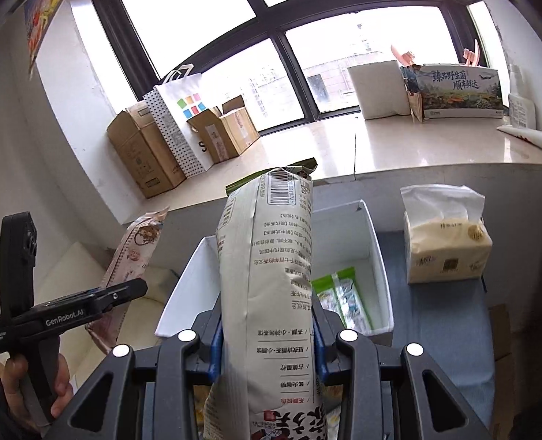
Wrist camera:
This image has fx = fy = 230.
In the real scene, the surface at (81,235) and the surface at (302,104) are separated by 1362 millimeters, point to point.
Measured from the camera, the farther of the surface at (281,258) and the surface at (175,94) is the surface at (175,94).
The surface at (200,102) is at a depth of 830 millimeters.
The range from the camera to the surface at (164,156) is 777 millimeters.
